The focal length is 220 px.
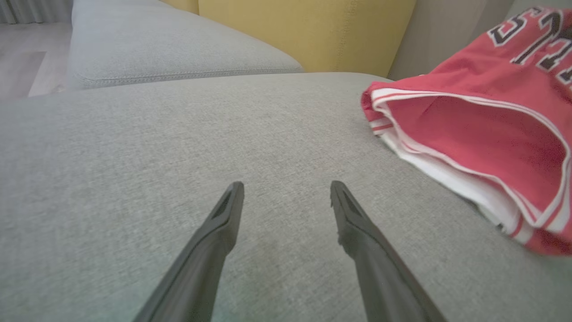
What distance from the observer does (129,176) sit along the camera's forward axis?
153 mm

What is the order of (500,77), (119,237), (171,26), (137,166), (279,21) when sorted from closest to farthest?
1. (119,237)
2. (137,166)
3. (500,77)
4. (171,26)
5. (279,21)

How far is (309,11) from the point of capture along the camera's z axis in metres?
0.622

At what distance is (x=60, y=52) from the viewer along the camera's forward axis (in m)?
1.343

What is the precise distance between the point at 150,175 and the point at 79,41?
0.570 metres

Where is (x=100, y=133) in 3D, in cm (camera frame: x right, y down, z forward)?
(-16.0, -3.2, 18.3)

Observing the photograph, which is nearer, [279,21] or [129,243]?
[129,243]

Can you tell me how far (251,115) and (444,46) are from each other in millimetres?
737

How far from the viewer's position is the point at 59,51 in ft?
4.468

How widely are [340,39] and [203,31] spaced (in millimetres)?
368

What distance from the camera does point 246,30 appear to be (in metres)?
0.895

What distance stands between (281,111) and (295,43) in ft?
1.784

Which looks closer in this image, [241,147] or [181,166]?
[181,166]

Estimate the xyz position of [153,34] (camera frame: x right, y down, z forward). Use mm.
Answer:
(-316, -326, 504)

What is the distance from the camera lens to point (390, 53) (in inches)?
28.24

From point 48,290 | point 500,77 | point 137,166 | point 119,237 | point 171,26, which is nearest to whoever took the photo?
point 48,290

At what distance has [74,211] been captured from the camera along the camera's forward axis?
0.126 m

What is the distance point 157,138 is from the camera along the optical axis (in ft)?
0.626

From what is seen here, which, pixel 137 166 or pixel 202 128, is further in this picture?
pixel 202 128

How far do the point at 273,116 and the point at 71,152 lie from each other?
0.184 m

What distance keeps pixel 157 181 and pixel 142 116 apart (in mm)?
100

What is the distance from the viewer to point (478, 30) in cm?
60.1

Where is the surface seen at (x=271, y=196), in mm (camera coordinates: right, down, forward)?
(-11, 18, 157)
